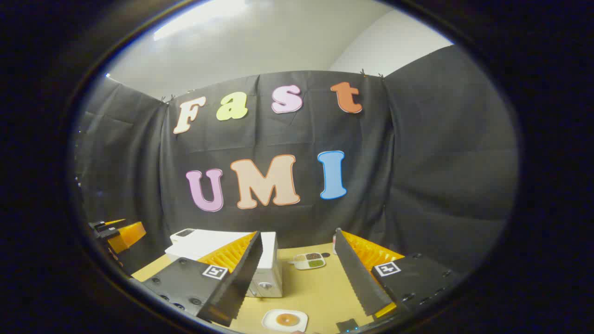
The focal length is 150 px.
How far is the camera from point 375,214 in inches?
33.58

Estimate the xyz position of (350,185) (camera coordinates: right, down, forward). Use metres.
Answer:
(0.315, 0.100, 0.843)

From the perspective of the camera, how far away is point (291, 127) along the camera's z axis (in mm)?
809

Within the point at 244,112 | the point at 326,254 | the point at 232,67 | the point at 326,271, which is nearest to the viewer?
the point at 326,271

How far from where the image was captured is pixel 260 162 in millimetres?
796

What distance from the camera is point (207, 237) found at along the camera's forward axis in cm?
50.7

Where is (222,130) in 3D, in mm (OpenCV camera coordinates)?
(-446, -276, 780)

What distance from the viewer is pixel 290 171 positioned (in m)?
0.806

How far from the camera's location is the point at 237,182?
78.8 centimetres

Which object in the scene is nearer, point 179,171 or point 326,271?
point 326,271

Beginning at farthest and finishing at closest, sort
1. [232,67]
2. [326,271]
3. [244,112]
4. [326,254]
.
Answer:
[232,67], [244,112], [326,254], [326,271]

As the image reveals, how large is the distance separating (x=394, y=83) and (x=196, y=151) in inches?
57.88

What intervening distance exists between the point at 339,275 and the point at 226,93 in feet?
4.416

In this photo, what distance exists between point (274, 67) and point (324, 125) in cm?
183.4

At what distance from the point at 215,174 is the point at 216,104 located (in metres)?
0.519

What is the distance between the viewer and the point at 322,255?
0.694m

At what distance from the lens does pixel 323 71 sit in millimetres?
835

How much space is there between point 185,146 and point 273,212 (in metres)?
0.727

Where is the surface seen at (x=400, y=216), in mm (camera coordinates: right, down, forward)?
(635, 320, 711)

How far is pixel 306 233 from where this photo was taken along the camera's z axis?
0.829 m

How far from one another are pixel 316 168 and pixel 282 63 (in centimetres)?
209.6

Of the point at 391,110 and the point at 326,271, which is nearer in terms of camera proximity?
the point at 326,271

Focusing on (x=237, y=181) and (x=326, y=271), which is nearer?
(x=326, y=271)
